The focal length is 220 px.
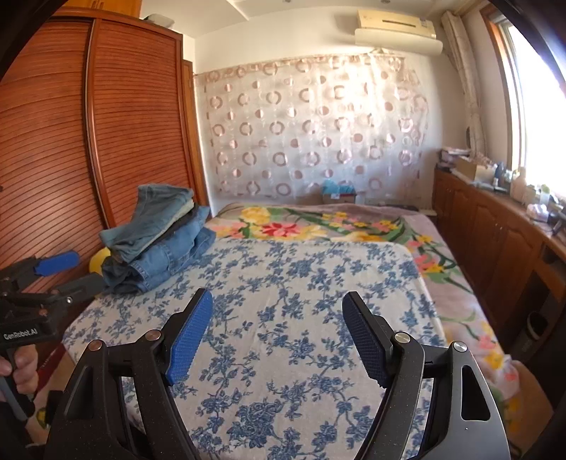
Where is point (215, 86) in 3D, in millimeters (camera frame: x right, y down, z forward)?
(-670, -1602, 1889)

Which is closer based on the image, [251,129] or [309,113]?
[309,113]

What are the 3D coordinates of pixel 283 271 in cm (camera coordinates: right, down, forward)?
(1.2, 7.5, 43.4)

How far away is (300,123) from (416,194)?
1354 millimetres

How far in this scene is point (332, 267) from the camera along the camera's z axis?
428 millimetres

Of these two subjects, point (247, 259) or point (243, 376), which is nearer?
point (243, 376)

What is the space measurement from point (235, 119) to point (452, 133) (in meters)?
2.264

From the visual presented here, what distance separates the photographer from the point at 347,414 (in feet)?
0.558

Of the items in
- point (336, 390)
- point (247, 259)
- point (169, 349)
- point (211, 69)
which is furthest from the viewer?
point (211, 69)

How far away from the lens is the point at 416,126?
1574 mm

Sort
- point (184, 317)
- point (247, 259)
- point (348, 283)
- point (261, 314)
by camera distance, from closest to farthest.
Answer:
point (184, 317)
point (261, 314)
point (348, 283)
point (247, 259)

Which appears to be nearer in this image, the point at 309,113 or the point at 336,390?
the point at 336,390

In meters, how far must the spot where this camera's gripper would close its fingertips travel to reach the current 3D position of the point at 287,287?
0.266

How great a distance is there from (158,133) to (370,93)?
1800 mm

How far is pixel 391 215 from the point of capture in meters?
1.294

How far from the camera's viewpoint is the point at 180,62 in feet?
3.334

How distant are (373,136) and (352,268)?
1840 millimetres

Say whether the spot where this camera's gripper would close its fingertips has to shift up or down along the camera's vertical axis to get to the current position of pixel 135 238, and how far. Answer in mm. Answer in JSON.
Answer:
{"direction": "up", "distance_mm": 29}

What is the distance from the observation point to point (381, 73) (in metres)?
1.449

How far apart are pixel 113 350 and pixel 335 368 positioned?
251 millimetres

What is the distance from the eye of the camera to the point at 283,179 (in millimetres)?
2194

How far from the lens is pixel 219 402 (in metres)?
0.196

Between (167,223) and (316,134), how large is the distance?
6.148ft

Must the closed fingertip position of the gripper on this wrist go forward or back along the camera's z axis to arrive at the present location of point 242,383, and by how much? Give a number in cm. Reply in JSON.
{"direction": "forward", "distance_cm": 9.3}

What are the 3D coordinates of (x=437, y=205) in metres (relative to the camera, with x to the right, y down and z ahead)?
(1.584, -0.289, 1.721)

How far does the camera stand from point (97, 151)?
665mm

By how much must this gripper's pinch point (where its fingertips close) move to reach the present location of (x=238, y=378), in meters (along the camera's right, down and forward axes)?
(-0.051, 0.145, 0.101)
